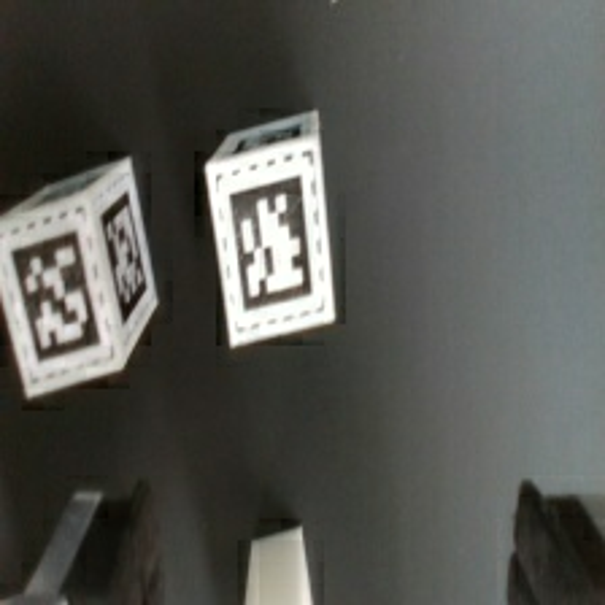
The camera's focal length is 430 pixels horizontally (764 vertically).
the cube at pixel (266, 185) - width ... 3.1 cm
depth of the cube at pixel (266, 185) ... 11.7 cm
